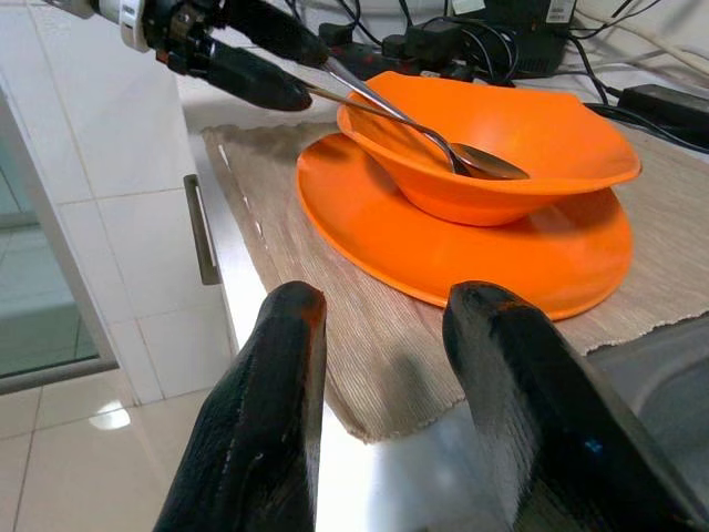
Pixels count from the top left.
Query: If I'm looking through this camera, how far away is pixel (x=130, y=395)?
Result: ~103.7 cm
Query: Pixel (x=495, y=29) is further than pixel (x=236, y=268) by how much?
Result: ~26.0 cm
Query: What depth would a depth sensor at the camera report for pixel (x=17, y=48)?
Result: ~61.4 cm
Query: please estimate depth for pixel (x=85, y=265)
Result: ~82.8 cm
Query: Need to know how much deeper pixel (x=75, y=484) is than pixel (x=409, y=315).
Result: ~67.9 cm
